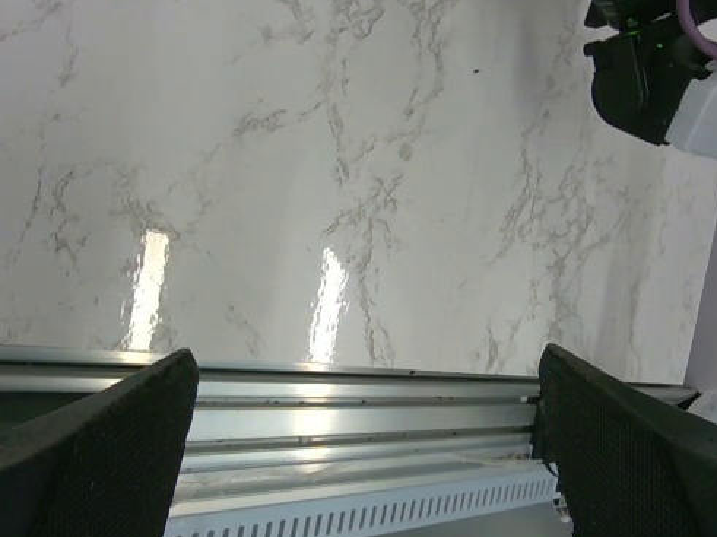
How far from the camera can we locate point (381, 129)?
16.75 inches

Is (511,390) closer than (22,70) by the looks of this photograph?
No

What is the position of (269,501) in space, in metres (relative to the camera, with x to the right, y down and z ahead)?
(-0.063, 0.164, 0.396)

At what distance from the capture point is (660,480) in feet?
0.280

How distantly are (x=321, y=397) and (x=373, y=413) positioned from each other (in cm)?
5.2

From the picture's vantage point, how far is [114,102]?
315 millimetres

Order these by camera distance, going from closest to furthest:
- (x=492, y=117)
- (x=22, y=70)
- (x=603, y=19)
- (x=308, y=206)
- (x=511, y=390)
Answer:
1. (x=22, y=70)
2. (x=308, y=206)
3. (x=603, y=19)
4. (x=492, y=117)
5. (x=511, y=390)

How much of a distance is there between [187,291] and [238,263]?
3.7 cm

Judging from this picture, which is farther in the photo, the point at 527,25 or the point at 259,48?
the point at 527,25

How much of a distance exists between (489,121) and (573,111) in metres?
0.124

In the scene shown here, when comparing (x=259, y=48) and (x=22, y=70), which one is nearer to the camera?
(x=22, y=70)

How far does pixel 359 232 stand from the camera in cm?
42.3

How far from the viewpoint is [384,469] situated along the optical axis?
0.461 metres

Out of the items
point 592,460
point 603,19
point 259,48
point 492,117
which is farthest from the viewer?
point 492,117

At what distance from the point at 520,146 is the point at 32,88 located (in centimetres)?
38.8

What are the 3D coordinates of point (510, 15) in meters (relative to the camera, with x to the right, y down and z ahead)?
(0.131, -0.218, 0.496)

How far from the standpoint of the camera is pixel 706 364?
0.818 m

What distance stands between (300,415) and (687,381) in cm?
67.7

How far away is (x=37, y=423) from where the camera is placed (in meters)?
0.098

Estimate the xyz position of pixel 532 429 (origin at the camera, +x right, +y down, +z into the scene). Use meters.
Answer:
(0.180, 0.167, 0.582)

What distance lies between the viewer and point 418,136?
447mm

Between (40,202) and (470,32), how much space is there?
0.345m

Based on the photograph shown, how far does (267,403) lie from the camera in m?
0.391
